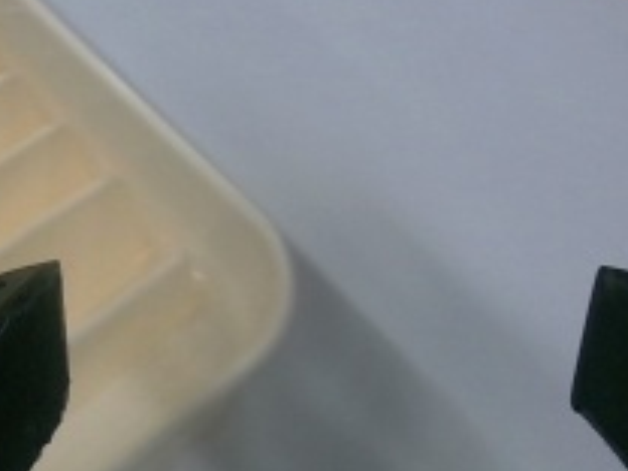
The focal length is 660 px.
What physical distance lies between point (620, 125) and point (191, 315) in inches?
7.91

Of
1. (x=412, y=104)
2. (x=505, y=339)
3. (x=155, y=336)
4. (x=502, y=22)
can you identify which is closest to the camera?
(x=155, y=336)

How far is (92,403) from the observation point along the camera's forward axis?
0.698 ft

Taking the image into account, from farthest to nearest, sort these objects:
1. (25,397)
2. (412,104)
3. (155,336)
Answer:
1. (412,104)
2. (155,336)
3. (25,397)

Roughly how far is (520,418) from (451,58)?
15.8cm

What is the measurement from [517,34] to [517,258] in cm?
11.3

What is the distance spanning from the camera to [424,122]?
0.283 meters

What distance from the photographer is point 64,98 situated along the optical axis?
0.181m

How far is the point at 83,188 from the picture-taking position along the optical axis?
0.185 m

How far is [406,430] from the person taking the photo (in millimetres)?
225

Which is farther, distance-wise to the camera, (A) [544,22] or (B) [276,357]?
(A) [544,22]

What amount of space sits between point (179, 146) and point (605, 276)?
0.098 meters

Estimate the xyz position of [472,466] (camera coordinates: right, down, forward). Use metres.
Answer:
(0.053, 0.078, 0.222)

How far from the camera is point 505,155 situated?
28.1cm

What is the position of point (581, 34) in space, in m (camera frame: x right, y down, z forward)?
(0.121, -0.091, 0.316)

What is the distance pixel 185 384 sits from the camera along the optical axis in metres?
0.220

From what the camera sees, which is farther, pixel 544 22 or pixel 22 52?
pixel 544 22

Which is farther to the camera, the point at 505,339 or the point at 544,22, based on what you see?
the point at 544,22

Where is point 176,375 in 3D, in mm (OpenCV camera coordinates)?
(-47, 48, 221)

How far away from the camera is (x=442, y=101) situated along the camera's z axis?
29.0 centimetres

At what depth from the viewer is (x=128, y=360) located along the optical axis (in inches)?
8.63

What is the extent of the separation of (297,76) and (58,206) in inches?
5.35

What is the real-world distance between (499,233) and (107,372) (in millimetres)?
157
